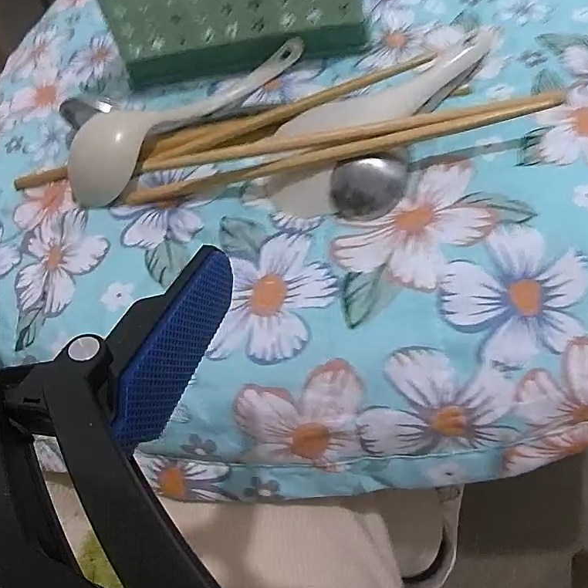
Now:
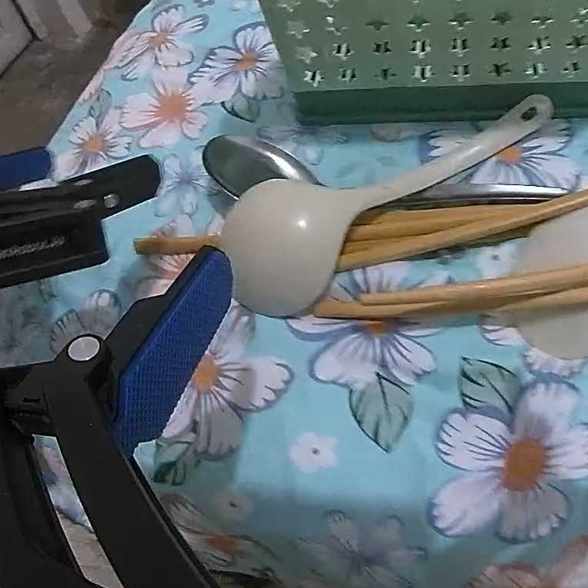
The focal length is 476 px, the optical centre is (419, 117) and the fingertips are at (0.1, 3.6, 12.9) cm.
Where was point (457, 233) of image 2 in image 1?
[221, 133]
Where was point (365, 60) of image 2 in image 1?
[166, 30]
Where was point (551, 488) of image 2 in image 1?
[291, 314]
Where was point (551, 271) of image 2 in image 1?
[276, 145]
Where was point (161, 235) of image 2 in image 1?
[33, 174]
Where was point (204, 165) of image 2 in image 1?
[65, 124]
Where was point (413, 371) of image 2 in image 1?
[188, 231]
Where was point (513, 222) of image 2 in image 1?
[259, 121]
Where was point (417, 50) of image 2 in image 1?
[199, 17]
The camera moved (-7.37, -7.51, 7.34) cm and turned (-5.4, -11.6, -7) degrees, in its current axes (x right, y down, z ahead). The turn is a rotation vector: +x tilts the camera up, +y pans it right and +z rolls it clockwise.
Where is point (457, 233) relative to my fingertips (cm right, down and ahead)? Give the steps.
Match in image 1: (221, 133)
Lens distortion: noticeable, but triangulation still works here
Without the rotation = (221, 133) rotated by (5.4, 11.6, 7) degrees = (328, 71)
Parallax in y = 71 - 233 = -162 px
Pixels from centre = 71 - 117 = -46 px
Depth = (focal length · move down - pixels from centre · move ahead) / parallax = (476 · (-7.51) - (-46) · 7.34) / (-162) = (-3574.76 - (-337.64)) / (-162) = -3237.12 / (-162) = 20.0 cm
Right of the camera ≈ 1.6 cm
Down from the camera ≈ 5.0 cm
From the fingertips = (right, down, depth) - fingertips = (1.6, 5.0, 20.0) - (0.1, 3.6, 12.9) = (1.5, 1.4, 7.1) cm
If I closed now, would that point be between the fingertips? no
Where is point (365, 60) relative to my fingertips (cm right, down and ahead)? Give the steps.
Match in image 1: (166, 30)
Lens distortion: too large to triangulate
Depth ≈ 22.7 cm
Right of the camera = (x - centre x) · depth / focal length = (365 - 419) · 22.7 / 476 = -2.6 cm
Down from the camera = (y - centre y) · depth / focal length = (60 - 117) · 22.7 / 476 = -2.7 cm
From the fingertips = (right, down, depth) - fingertips = (-2.6, -2.7, 22.7) - (0.1, 3.6, 12.9) = (-2.7, -6.3, 9.8) cm
If I closed now, would that point be between the fingertips? no
